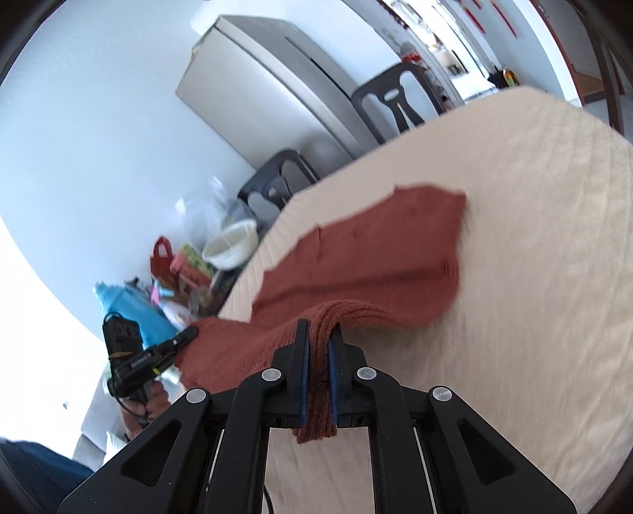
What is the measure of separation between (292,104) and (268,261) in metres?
0.906

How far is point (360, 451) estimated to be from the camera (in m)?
0.149

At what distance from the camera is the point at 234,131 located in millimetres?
1239

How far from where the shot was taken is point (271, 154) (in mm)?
1290

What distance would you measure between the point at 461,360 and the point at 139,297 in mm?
887

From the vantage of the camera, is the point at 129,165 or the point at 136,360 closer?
the point at 136,360

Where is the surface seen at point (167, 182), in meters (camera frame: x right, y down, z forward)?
(-0.733, -0.413, 1.011)

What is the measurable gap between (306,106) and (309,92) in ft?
0.264

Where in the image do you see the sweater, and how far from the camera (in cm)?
[395, 245], 27.1 cm

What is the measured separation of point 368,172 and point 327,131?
2.331ft

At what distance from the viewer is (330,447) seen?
0.168 meters

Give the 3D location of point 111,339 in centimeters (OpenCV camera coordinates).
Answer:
(-29.9, 10.9, 25.4)

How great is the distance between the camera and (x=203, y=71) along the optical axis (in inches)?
37.37

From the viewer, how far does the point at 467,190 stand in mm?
254

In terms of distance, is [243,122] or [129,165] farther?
[243,122]

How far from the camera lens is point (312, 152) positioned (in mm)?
1204

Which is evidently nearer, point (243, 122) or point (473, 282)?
point (473, 282)

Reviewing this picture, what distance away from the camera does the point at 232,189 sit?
1.257 meters
